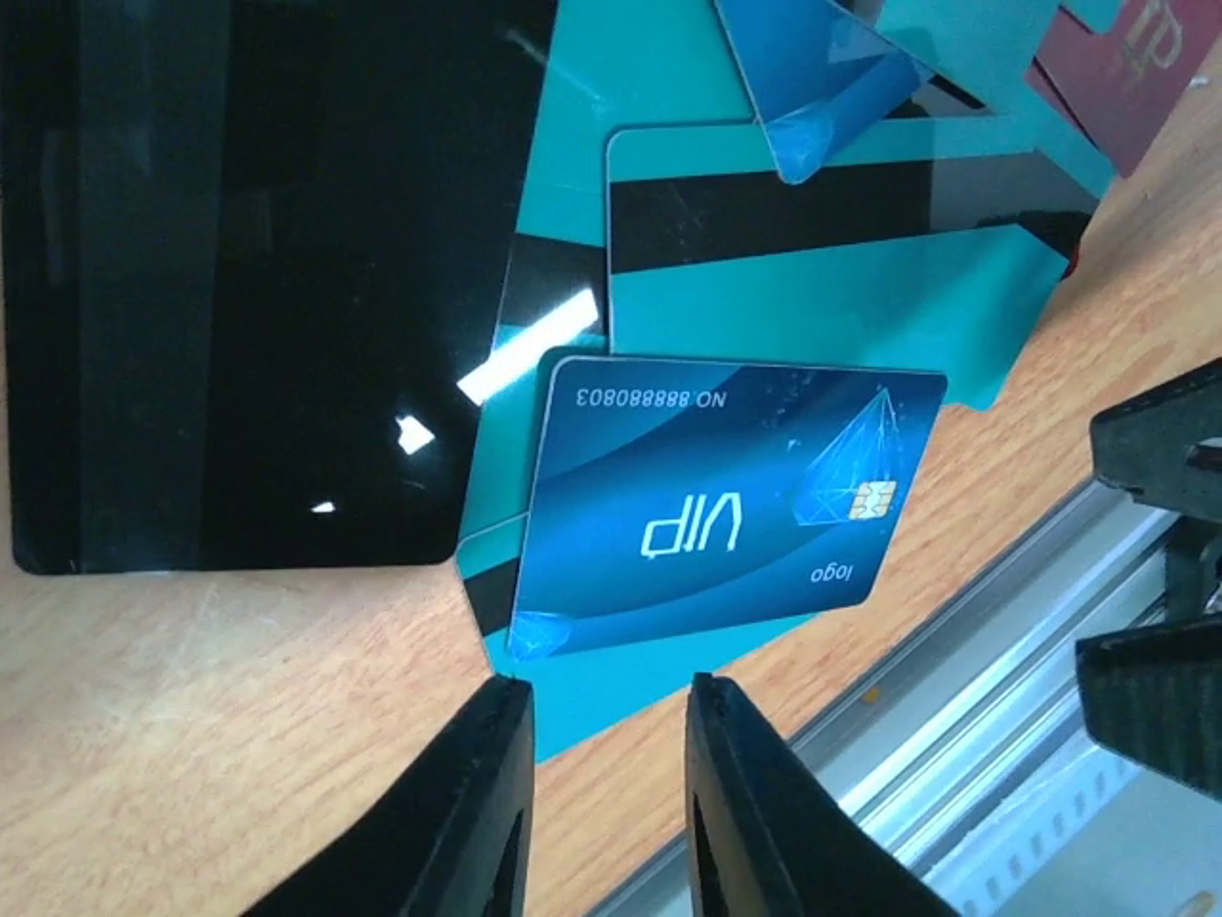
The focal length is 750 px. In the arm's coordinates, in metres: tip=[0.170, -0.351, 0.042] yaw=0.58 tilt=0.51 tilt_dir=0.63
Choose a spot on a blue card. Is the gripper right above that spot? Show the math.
Blue card: pixel (715, 495)
Spot straight below the gripper: (516, 590)
Error right in the image ≈ 0.037 m
Error up in the image ≈ 0.008 m
Image right, in the arm's axes = (cos(yaw), sin(yaw)) = (cos(0.58), sin(0.58)) = (0.836, 0.548)
Image up, in the arm's axes = (-sin(yaw), cos(yaw)) = (-0.548, 0.836)
Move = error right * image right + error up * image up = 0.037 * (0.836, 0.548) + 0.008 * (-0.548, 0.836) = (0.027, 0.027) m
New position = tip + move = (0.170, -0.351) + (0.027, 0.027) = (0.197, -0.324) m
Length of the move = sqrt(0.027^2 + 0.027^2) = 0.038 m
Lined up (within 0.02 m)? 0.038 >= 0.02, so no
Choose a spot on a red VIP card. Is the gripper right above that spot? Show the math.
Red VIP card: pixel (1121, 77)
Spot straight below the gripper: (516, 590)
Error right in the image ≈ 0.123 m
Error up in the image ≈ 0.076 m
Image right, in the arm's axes = (cos(yaw), sin(yaw)) = (cos(0.58), sin(0.58)) = (0.836, 0.548)
Image up, in the arm's axes = (-sin(yaw), cos(yaw)) = (-0.548, 0.836)
Move = error right * image right + error up * image up = 0.123 * (0.836, 0.548) + 0.076 * (-0.548, 0.836) = (0.061, 0.131) m
New position = tip + move = (0.170, -0.351) + (0.061, 0.131) = (0.231, -0.220) m
Length of the move = sqrt(0.061^2 + 0.131^2) = 0.145 m
Lined up (within 0.02 m)? 0.145 >= 0.02, so no
